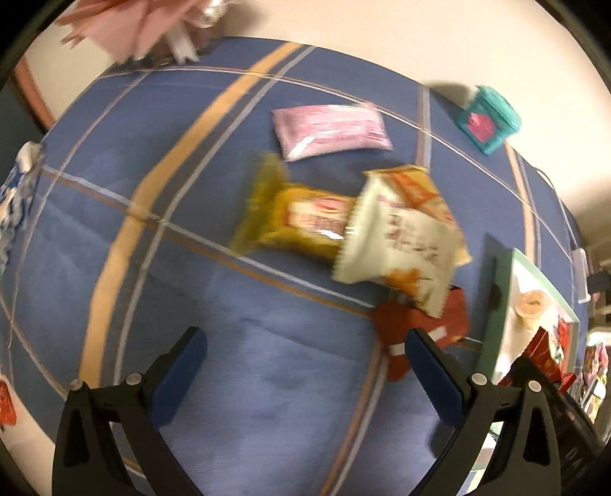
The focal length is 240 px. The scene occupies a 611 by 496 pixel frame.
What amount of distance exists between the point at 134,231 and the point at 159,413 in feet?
0.54

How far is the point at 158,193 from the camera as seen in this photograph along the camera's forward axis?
0.571 ft

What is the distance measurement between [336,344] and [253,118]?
0.23 metres

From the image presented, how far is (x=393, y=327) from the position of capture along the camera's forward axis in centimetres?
15.4

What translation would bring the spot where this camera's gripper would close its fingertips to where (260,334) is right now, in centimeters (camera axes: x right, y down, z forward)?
(-3.0, 1.6, 2.6)

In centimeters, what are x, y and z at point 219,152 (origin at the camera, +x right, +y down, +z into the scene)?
(-7.9, -10.2, 19.1)

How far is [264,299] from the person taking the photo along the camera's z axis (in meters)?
0.16

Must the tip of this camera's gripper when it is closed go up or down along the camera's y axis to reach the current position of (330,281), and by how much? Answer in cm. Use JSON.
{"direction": "up", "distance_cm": 2.0}

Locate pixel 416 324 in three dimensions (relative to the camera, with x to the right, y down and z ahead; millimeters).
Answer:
(78, 43, 146)

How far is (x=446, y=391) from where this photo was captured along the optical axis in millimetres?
65

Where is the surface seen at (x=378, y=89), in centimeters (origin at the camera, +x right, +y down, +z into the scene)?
(10.2, -23.9, 24.8)

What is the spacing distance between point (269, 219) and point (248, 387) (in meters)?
0.12

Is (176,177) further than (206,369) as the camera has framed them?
Yes

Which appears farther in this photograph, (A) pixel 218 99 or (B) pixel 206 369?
(A) pixel 218 99

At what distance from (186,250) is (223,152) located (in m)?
0.10

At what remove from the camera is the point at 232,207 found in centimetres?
17.8

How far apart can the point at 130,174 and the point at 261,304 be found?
0.616 feet

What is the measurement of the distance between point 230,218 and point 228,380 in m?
0.12

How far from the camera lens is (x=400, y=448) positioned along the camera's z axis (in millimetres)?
141

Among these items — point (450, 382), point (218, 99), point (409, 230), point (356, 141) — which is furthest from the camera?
point (218, 99)

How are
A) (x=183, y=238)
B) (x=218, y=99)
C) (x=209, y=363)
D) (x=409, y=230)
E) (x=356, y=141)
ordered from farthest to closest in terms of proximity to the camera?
(x=218, y=99) → (x=356, y=141) → (x=183, y=238) → (x=209, y=363) → (x=409, y=230)

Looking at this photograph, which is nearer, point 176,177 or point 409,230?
point 409,230

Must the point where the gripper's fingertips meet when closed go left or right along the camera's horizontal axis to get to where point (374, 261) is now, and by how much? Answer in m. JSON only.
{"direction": "right", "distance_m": 0.038}

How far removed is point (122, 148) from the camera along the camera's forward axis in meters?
0.18

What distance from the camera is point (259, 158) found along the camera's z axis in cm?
19.4

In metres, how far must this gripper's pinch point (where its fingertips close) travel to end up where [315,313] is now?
0.04

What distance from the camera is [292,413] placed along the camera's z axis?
5.65 inches
